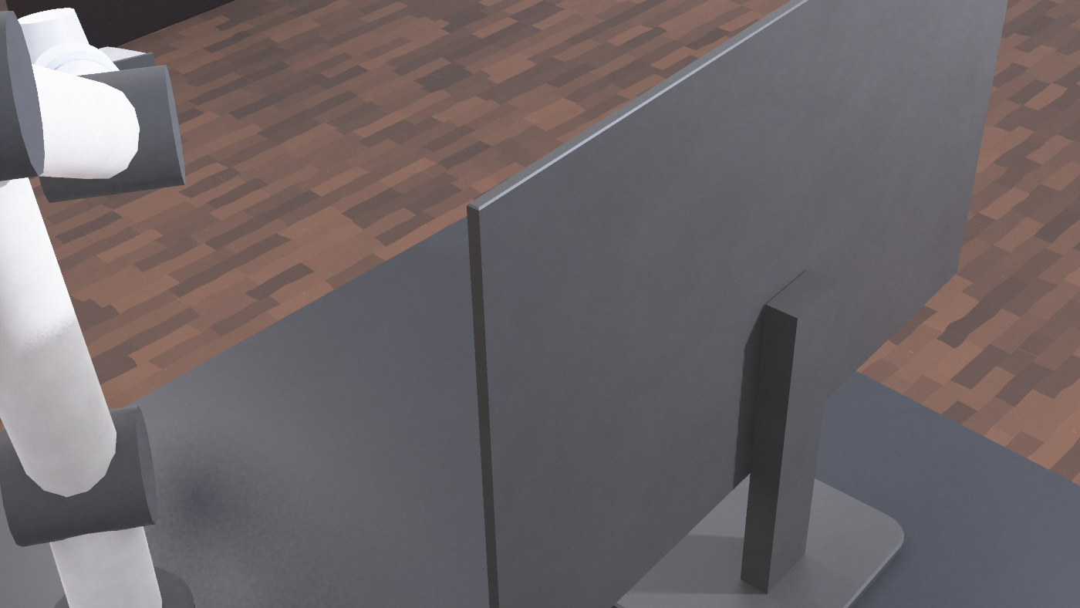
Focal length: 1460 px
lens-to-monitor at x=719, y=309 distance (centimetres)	93.6
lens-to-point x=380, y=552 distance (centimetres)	119.1
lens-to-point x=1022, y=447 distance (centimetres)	217.2
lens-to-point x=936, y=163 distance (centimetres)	114.2
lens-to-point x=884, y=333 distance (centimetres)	119.6
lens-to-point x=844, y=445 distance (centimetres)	128.4
